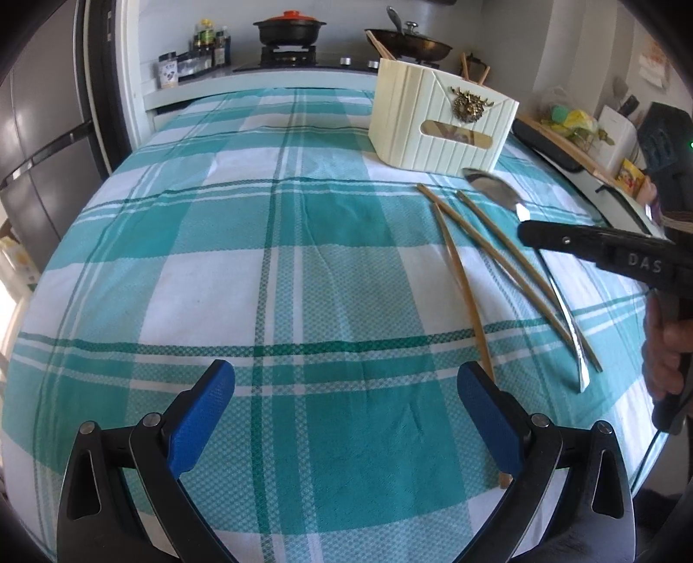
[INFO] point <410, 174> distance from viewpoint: 28.0 centimeters
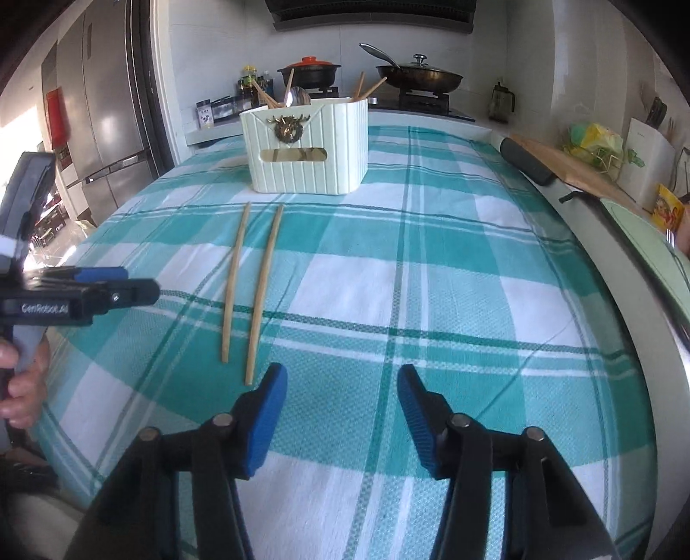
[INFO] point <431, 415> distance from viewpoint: 7.5 centimeters
